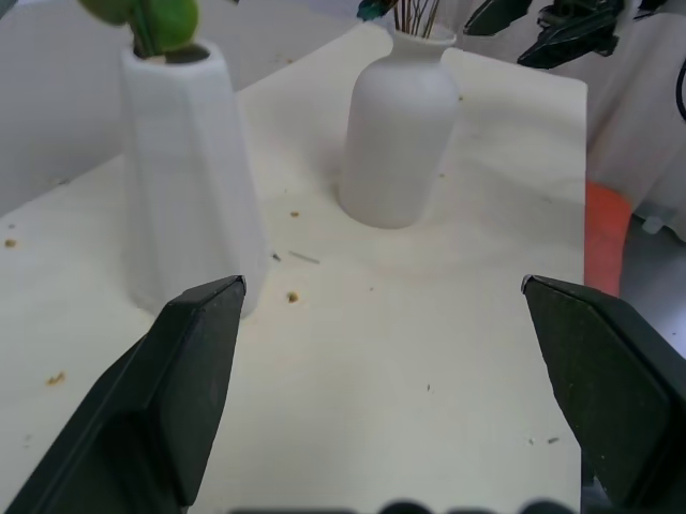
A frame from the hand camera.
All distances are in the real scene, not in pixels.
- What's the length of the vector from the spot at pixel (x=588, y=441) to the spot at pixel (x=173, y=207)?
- 7.0 inches
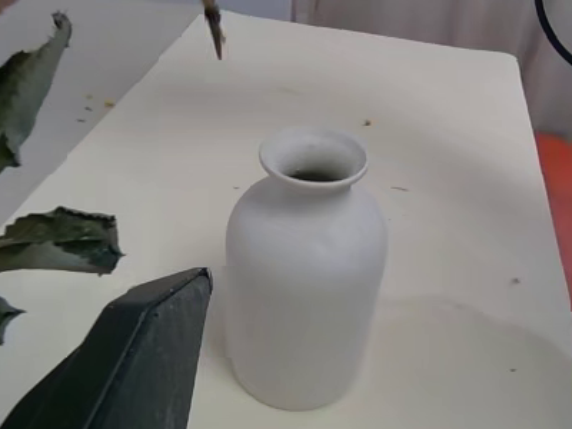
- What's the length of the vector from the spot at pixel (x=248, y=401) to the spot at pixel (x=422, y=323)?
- 4.6 inches
